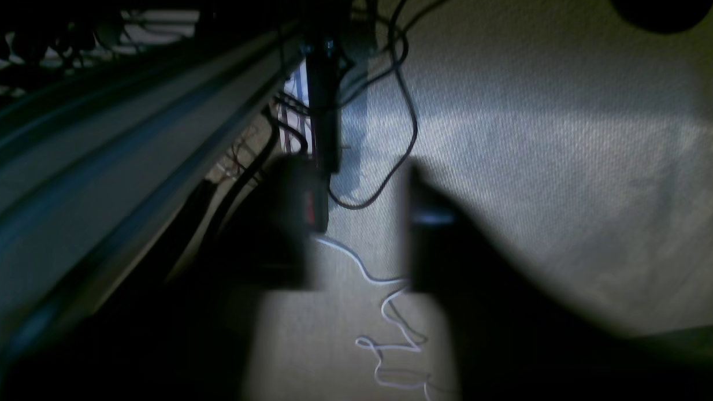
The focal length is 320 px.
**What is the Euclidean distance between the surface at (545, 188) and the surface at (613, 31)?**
Best guess: 342 mm.

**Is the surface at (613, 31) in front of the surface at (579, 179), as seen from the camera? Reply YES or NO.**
YES.

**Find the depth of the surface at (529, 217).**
The camera is 825 mm from the surface at (529, 217).

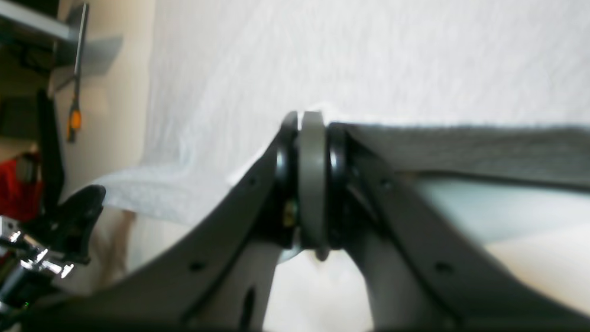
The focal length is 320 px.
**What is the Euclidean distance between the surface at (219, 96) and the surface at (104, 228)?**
Best guess: 388 mm.

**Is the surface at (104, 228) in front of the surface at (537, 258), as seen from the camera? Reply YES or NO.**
NO.

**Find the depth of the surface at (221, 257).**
The camera is 62 mm from the surface at (221, 257).

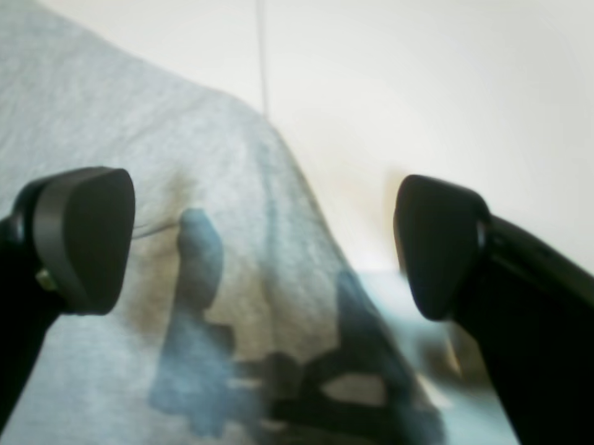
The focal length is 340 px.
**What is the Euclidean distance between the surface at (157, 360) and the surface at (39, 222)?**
Best guess: 108 mm.

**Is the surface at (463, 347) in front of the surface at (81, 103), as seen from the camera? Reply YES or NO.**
YES.

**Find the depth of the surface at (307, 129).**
The camera is 156 mm from the surface at (307, 129).

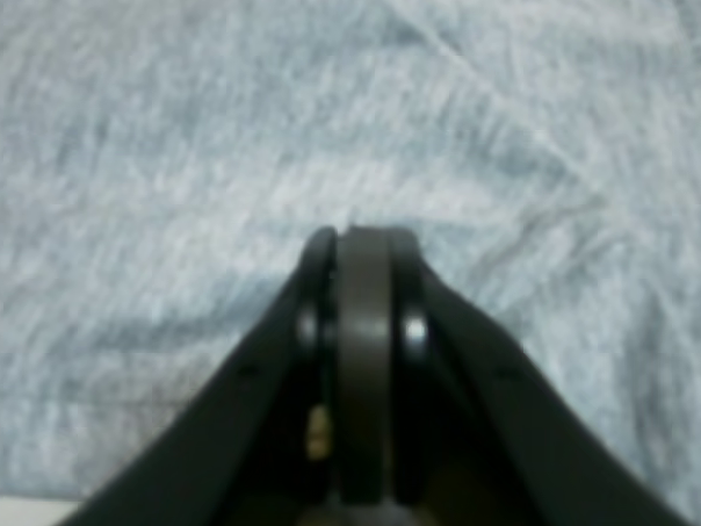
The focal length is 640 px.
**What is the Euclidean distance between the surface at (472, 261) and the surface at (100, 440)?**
Best guess: 68 mm.

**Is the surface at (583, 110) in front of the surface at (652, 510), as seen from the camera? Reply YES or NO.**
NO.

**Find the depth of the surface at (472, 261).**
The camera is 109 mm from the surface at (472, 261).

